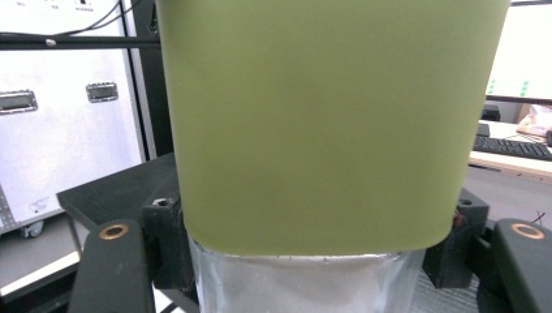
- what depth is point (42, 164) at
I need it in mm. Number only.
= 1463
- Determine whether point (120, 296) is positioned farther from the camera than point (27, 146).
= Nope.
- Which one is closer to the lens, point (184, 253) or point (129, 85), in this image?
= point (184, 253)
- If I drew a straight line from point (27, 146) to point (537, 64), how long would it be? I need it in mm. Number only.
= 2253
